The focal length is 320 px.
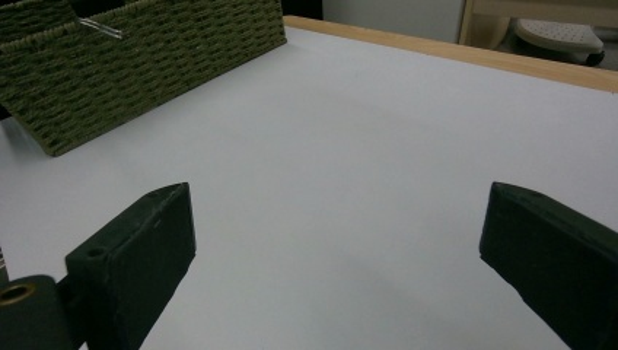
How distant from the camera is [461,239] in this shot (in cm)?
21.9

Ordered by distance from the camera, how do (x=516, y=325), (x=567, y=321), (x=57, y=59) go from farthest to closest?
(x=57, y=59) → (x=516, y=325) → (x=567, y=321)

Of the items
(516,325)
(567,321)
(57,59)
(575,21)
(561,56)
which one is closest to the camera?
(567,321)

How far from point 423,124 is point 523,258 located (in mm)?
256

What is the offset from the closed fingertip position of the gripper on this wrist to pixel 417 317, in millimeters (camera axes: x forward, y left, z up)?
(73, -55, -77)

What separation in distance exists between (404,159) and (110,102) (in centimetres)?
34.5

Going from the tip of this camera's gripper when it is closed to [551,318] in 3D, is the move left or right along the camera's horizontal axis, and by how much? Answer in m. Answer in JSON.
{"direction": "right", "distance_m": 0.049}

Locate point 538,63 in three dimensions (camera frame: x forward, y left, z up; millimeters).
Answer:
(410, -301, 145)

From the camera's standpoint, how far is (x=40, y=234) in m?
0.278

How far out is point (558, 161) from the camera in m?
0.259

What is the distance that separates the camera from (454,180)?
260 mm

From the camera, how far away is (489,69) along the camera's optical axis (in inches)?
14.93

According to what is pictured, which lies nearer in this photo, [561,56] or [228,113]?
[228,113]

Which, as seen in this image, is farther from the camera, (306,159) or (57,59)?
(57,59)

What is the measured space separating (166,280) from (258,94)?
14.17 inches

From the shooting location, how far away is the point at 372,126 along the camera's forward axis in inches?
12.91

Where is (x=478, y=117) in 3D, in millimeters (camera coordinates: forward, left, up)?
(314, -170, 57)

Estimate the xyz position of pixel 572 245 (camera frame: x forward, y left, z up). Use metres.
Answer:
(0.068, -0.057, -0.015)

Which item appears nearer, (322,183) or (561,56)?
(322,183)

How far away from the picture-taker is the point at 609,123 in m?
0.283

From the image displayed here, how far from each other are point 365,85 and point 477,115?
13.4cm

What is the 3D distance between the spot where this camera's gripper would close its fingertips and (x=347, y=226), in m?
0.134

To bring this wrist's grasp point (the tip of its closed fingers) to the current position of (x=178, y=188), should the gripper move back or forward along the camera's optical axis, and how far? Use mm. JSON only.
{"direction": "back", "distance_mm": 26}

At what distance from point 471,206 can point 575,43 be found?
1720 millimetres

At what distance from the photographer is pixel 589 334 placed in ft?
0.217

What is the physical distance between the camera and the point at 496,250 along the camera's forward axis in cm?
9.0

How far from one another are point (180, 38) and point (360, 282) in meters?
0.372
